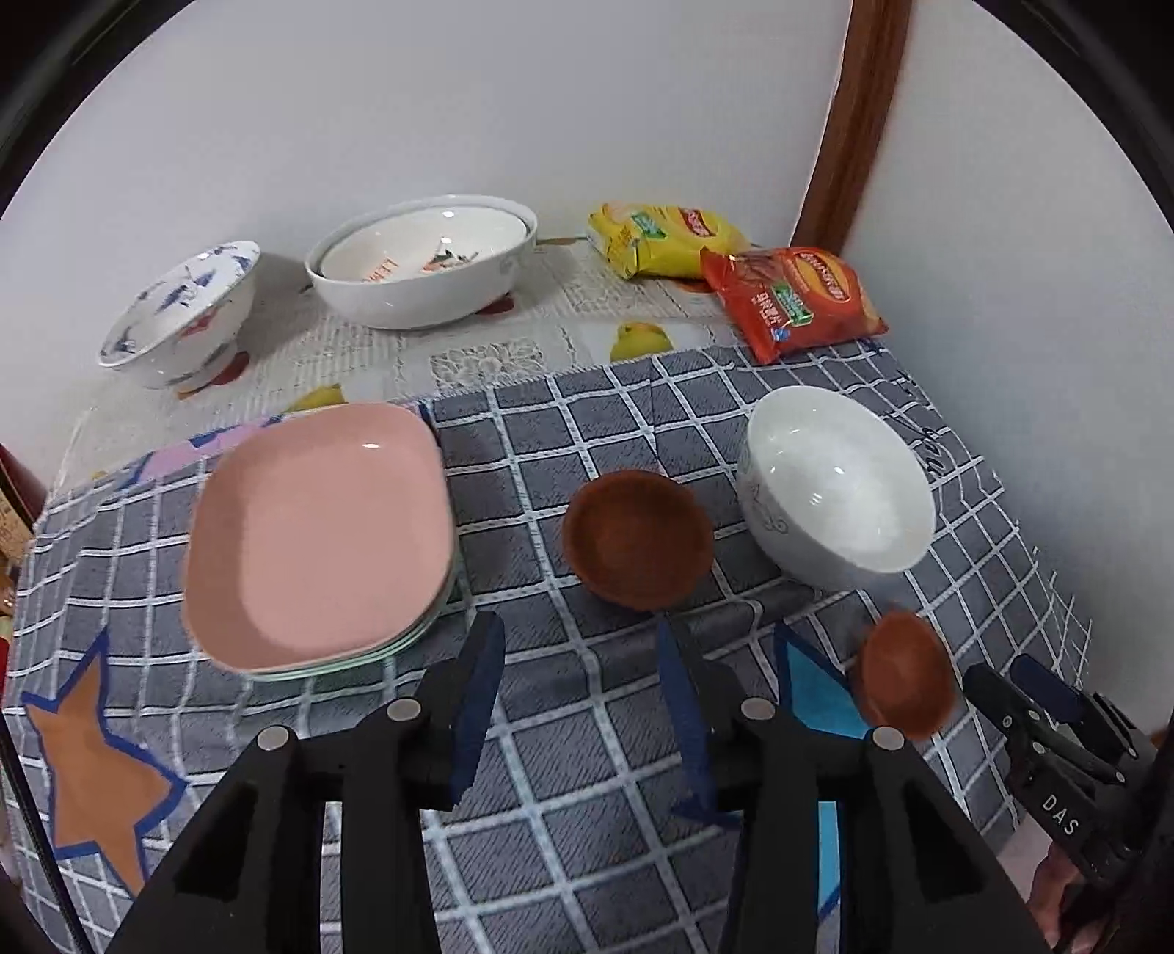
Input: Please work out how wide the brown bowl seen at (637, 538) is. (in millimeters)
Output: It measures about 72 mm.
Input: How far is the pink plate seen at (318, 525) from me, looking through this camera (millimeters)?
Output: Approximately 208 mm.
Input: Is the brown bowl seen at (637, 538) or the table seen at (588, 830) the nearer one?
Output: the table
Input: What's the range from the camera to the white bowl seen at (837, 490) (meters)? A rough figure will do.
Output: The white bowl seen at (837, 490) sits about 0.24 m away.
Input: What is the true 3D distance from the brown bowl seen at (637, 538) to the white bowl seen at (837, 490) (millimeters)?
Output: Somewhere around 133 mm.
